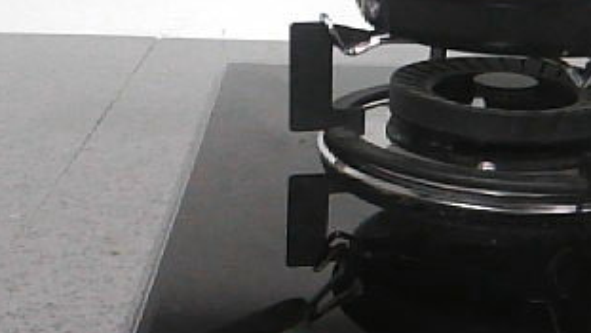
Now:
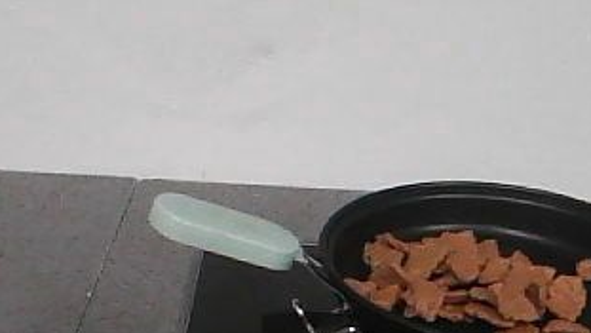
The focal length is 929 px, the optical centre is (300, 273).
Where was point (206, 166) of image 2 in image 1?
[225, 23]
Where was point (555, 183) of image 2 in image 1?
hidden
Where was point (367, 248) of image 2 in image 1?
out of view
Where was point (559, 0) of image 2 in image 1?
out of view
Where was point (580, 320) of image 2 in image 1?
out of view
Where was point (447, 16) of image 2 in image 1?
out of view
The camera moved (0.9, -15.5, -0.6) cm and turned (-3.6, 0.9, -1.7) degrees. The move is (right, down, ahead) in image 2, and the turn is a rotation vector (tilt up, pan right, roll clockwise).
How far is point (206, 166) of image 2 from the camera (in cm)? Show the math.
Match in image 1: (225, 23)
Lens distortion: small
With the camera's turn undone = (225, 23) rotated by (3.6, -0.9, 1.7) degrees = (217, -44)
Parallax in y = -44 - 166 = -210 px
Pixels from centre = -44 - 273 = -317 px
Depth = (focal length × move down - pixels from centre × move ahead) / parallax = (929 × (-15.5) - (-317) × (-0.6)) / (-210) = (-14399.5 - 190.2) / (-210) = -14589.7 / (-210) = 69.5 cm
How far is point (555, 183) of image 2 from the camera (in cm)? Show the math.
Match in image 1: hidden, so can't triangulate
Estimated depth ≈ 70.3 cm
